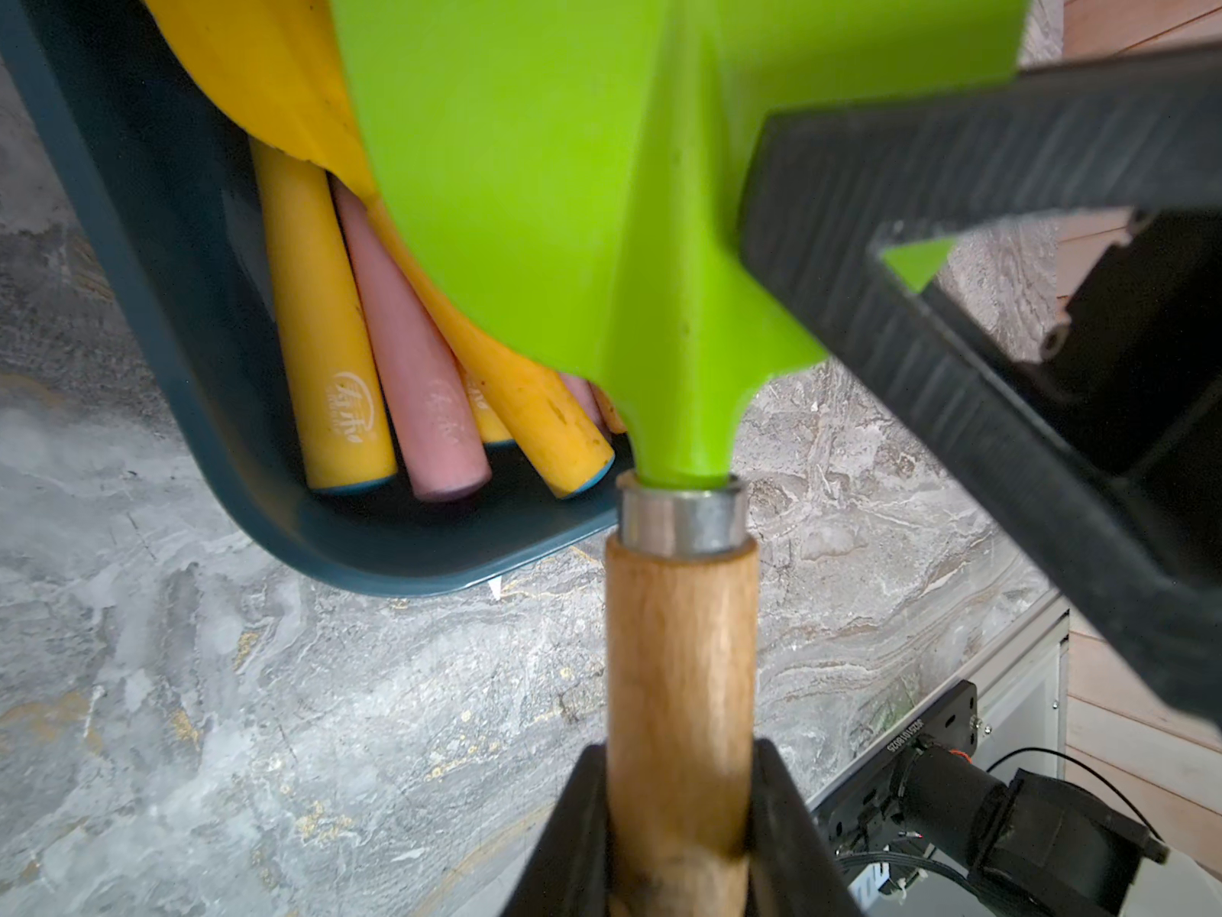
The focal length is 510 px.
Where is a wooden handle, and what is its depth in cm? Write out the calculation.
Location: (681, 606)
Edges: (608, 724), (752, 729)
Size in the image = √((752 - 608)² + (729 - 724)²) = 144 px
Actual size ≈ 1.9 cm
Distance from the camera = focal length · actual size / size in the image = 510 · 1.9 / 144 = 6.7 cm
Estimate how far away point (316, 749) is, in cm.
18.6
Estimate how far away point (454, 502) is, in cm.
18.1
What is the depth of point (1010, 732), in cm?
51.7
